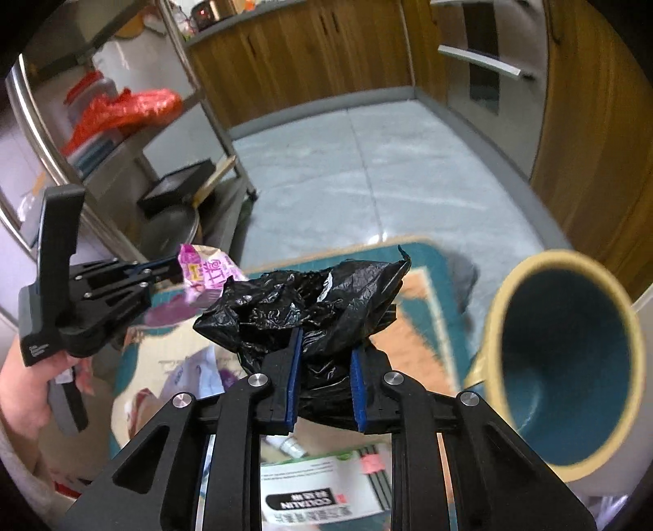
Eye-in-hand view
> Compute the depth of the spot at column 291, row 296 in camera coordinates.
12.7 cm.
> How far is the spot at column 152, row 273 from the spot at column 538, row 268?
39.3 cm.
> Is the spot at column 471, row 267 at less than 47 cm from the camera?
Yes.
